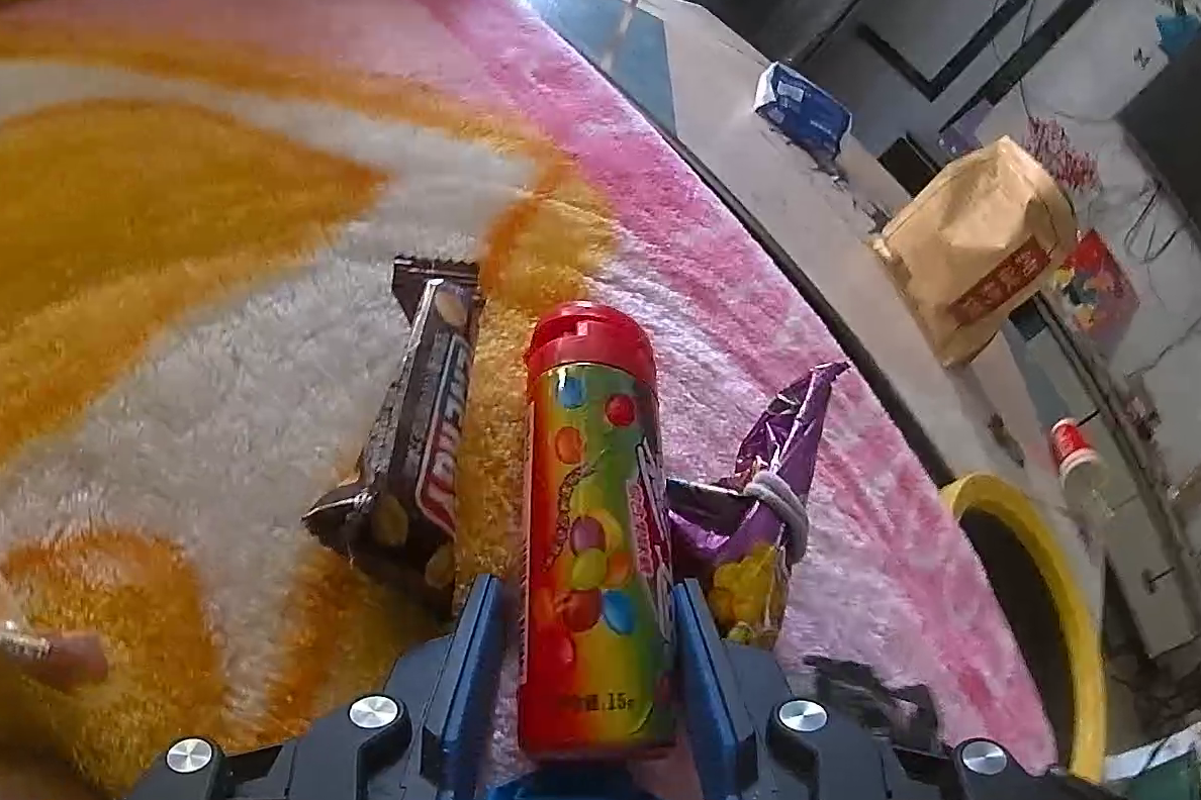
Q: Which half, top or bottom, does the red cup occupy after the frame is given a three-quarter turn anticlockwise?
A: Bottom
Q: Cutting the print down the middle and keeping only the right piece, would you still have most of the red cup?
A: Yes
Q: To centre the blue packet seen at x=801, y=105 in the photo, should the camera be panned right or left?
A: Right
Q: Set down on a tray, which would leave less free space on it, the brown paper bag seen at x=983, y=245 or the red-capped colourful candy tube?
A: The brown paper bag
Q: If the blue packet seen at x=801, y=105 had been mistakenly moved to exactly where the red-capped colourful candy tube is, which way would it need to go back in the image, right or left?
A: Right
